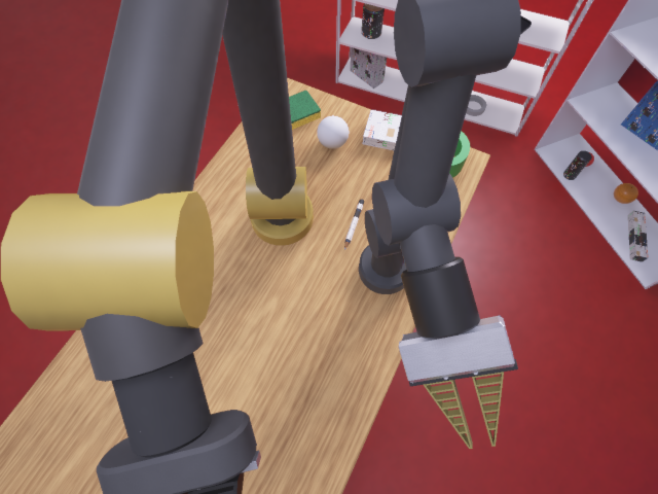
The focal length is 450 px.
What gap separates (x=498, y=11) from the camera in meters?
0.35

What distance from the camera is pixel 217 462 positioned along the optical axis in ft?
0.94

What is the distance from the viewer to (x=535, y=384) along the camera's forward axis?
149.4cm

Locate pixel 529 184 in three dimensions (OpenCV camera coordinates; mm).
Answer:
(836, -259, 1862)

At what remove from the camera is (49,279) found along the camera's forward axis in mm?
258

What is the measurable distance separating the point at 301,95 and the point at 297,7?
1670 mm

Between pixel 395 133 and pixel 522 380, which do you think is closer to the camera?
pixel 395 133

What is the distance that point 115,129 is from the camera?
28.2 centimetres

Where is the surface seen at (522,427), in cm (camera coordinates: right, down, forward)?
(62.0, 57.8, 143.3)

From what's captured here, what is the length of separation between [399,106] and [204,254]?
190.1cm

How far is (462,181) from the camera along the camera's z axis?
922mm

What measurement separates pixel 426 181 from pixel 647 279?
5.347ft

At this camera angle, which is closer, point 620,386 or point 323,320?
point 323,320

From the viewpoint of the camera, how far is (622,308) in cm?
161.7

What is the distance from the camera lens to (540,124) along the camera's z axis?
2013 millimetres

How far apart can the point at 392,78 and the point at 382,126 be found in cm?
130.4

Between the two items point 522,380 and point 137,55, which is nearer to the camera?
point 137,55

